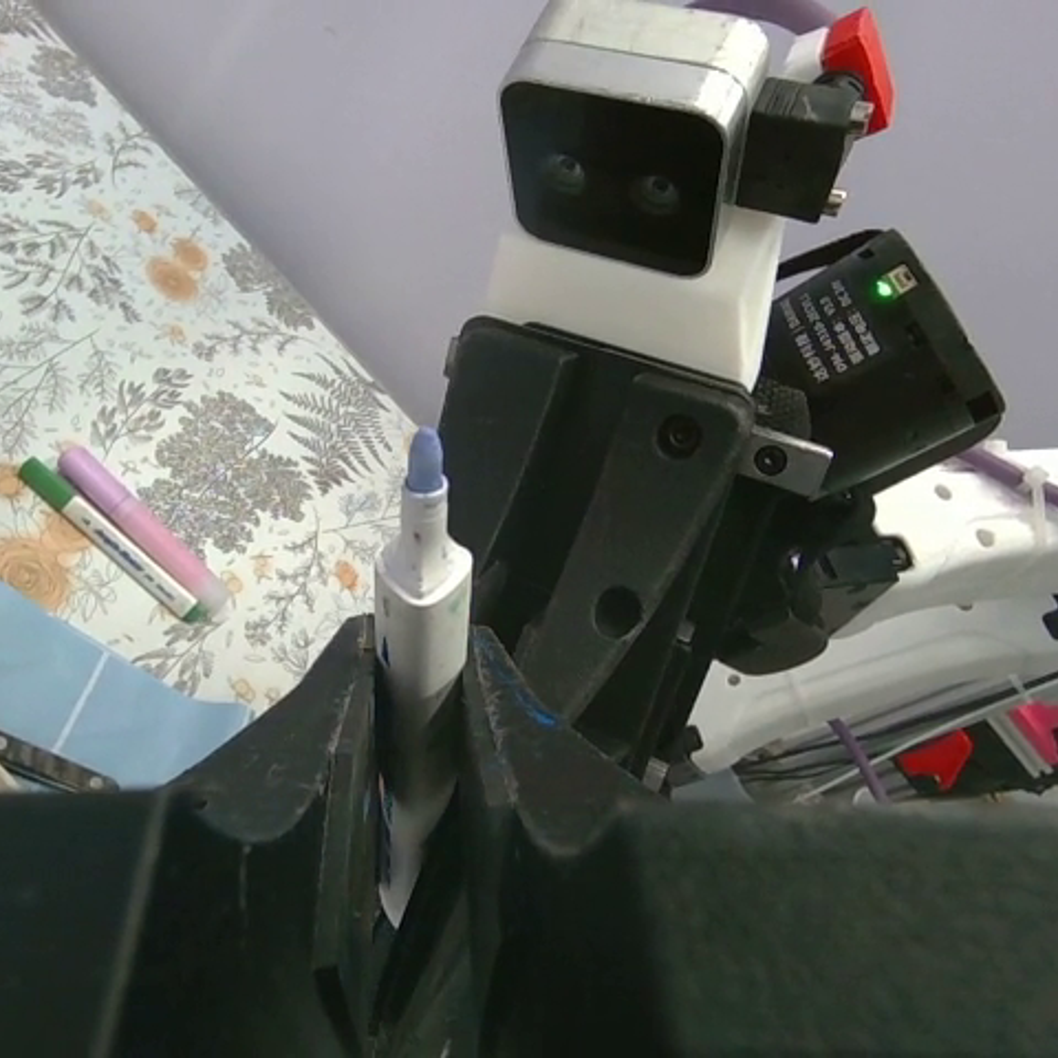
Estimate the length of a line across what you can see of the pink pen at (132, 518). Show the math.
True span ≈ 12.1 cm
Edges: (65, 450), (223, 609)
Span in the image = √((223 − 65)² + (609 − 450)²) = 224 px
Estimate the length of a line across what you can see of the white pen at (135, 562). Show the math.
True span ≈ 12.3 cm
Edges: (25, 464), (199, 620)
Span in the image = √((199 − 25)² + (620 − 464)²) = 234 px
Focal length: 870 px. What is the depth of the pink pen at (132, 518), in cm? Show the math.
Depth = focal length × true span ÷ span in the image = 870 × 12.1 ÷ 224 = 47.0 cm
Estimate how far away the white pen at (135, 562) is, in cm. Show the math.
Depth = focal length × true span ÷ span in the image = 870 × 12.3 ÷ 234 = 45.7 cm
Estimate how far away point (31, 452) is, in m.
0.47
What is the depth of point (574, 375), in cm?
16.3
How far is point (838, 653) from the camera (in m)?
0.45
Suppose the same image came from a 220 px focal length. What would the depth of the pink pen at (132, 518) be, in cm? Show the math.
Depth = focal length × true span ÷ span in the image = 220 × 12.1 ÷ 224 = 11.9 cm
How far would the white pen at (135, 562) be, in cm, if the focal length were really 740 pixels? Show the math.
Depth = focal length × true span ÷ span in the image = 740 × 12.3 ÷ 234 = 38.9 cm
